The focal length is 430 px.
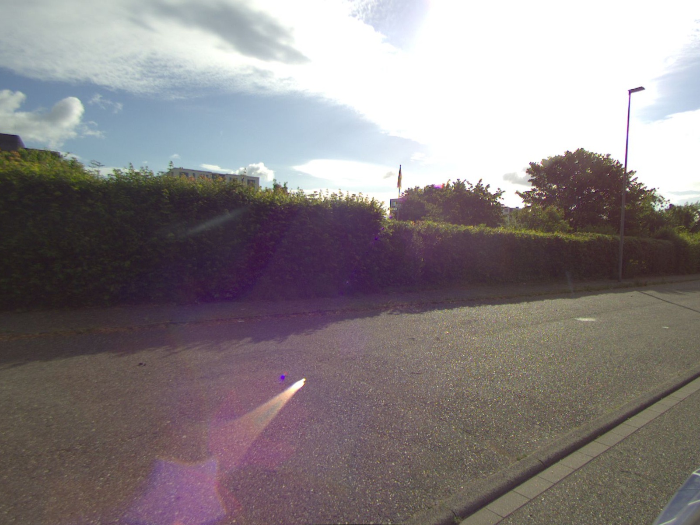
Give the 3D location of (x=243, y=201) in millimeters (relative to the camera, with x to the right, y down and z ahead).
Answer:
(-2160, -1204, 8854)

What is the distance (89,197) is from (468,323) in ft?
22.6

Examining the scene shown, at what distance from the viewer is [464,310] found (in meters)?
9.38

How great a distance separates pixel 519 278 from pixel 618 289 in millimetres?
3714

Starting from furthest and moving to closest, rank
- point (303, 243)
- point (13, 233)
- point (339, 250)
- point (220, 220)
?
point (339, 250)
point (303, 243)
point (220, 220)
point (13, 233)

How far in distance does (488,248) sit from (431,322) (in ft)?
24.3

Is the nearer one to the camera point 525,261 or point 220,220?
point 220,220

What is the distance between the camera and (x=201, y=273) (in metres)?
8.49

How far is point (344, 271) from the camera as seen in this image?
10.6 m

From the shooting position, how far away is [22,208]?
6.81 meters

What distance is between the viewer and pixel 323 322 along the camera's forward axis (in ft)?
24.7

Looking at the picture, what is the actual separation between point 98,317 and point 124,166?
2.70 metres

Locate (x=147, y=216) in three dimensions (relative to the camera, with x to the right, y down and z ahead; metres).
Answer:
(-3.61, -0.79, 7.82)

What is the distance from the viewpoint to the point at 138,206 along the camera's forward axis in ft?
25.4

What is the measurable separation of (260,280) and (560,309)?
702cm

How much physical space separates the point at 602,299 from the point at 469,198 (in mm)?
19048

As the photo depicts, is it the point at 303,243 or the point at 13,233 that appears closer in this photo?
the point at 13,233

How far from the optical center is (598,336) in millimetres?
7317

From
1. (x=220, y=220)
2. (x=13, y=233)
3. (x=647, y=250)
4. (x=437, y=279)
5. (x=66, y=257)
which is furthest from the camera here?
(x=647, y=250)

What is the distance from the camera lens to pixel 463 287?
13123 millimetres

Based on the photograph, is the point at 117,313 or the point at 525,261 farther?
the point at 525,261

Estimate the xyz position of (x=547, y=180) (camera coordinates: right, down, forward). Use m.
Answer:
(17.65, -7.02, 38.44)

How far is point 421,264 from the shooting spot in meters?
13.6
